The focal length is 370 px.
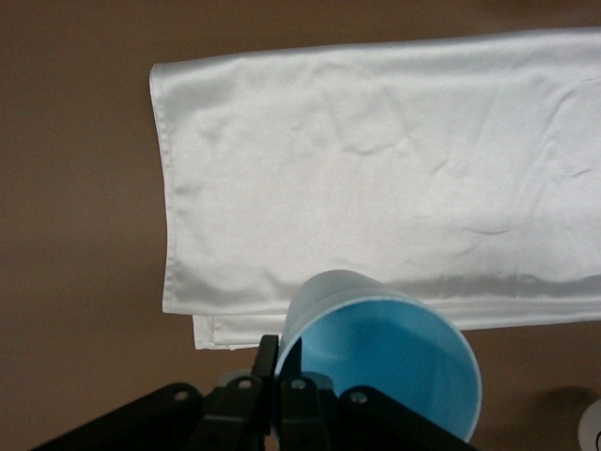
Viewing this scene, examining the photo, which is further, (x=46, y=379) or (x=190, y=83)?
(x=46, y=379)

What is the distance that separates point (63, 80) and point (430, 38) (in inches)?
18.20

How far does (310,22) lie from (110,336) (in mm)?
471

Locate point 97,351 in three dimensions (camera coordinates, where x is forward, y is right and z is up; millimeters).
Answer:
(466, -267, -158)

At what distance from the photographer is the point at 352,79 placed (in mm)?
440

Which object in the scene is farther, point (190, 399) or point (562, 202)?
point (562, 202)

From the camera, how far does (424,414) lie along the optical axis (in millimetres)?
155

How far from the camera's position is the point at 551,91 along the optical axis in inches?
17.19

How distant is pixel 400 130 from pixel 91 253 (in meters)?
0.419

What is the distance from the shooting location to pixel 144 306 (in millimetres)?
463

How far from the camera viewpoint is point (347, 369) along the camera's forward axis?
0.665 feet

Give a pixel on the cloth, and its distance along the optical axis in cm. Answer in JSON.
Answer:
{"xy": [376, 169], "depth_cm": 44.8}

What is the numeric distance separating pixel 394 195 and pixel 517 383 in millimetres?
283

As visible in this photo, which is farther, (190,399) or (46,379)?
(46,379)

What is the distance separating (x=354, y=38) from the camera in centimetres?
44.6

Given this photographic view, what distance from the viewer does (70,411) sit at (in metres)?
0.469

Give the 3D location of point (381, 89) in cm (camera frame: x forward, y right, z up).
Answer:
(44.1, 9.5, 17.0)

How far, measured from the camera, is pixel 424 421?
99 millimetres
